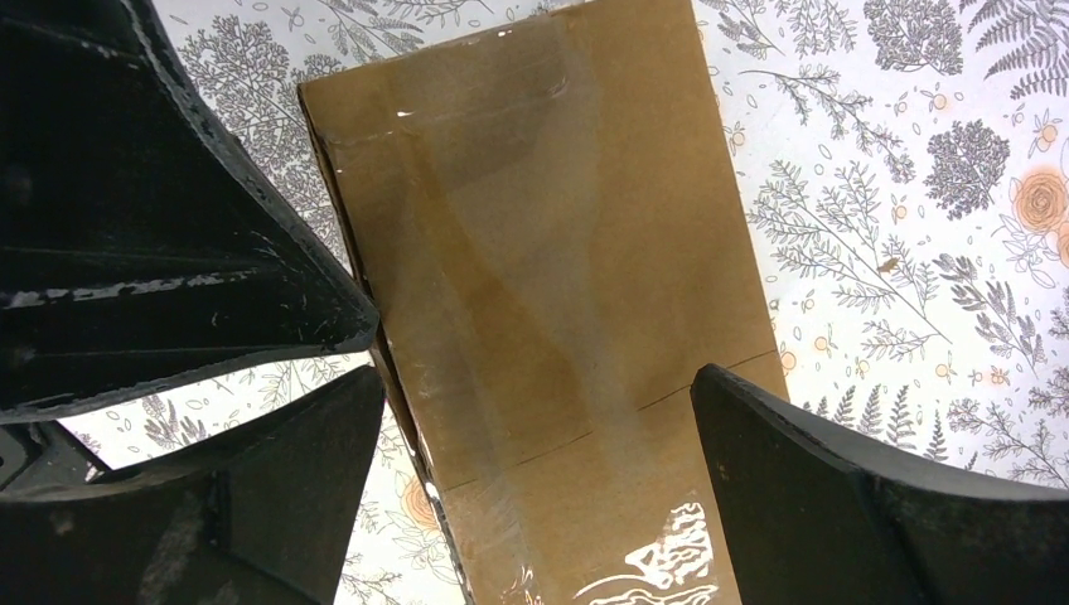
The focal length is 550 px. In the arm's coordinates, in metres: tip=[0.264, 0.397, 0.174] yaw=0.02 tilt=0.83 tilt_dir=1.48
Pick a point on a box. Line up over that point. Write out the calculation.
Box: pixel (521, 148)
Going straight down, the gripper lands at: (533, 370)
Gap right in the image ≈ -0.003 m
Gap up in the image ≈ 0.063 m
Image right, in the arm's axes = (cos(yaw), sin(yaw)) = (cos(0.02), sin(0.02)) = (1.000, 0.020)
Image up, in the arm's axes = (-sin(yaw), cos(yaw)) = (-0.020, 1.000)
Move = gap right × image right + gap up × image up = -0.003 × (1.000, 0.020) + 0.063 × (-0.020, 1.000) = (-0.004, 0.063) m
Goal = tip + move = (0.264, 0.397) + (-0.004, 0.063) = (0.260, 0.460) m
Length of the move = √((-0.004)² + 0.063²) = 0.063 m
Already lined up (within 0.02 m)? 0.063 ≥ 0.02, so no
